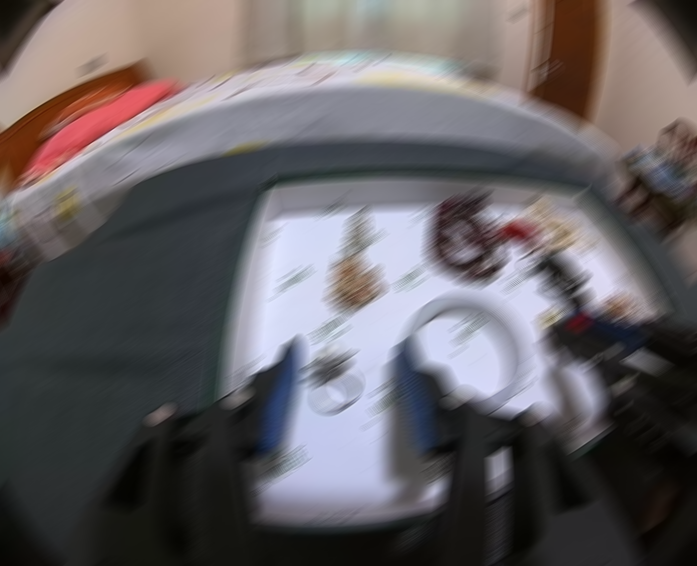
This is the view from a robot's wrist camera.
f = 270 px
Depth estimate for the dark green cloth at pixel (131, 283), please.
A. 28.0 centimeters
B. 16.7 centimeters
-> B
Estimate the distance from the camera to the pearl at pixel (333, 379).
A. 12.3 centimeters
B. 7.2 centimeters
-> A
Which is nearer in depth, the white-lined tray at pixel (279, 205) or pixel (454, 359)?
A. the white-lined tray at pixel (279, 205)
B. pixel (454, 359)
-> B
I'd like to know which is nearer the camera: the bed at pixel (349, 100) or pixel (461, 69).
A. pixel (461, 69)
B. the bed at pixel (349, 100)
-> B
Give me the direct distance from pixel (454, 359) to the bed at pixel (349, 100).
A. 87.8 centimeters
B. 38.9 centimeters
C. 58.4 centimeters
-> B
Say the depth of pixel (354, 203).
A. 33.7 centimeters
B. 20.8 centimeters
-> B
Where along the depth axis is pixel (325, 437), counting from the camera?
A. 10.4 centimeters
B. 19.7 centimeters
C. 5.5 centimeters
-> A
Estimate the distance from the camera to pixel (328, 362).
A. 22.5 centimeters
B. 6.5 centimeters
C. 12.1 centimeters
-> C
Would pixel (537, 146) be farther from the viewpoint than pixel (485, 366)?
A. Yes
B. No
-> A
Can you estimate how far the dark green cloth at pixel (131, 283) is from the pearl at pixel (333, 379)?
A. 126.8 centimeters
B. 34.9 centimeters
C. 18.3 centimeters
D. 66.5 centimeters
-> C
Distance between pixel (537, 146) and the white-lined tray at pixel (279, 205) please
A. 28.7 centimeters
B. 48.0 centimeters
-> B
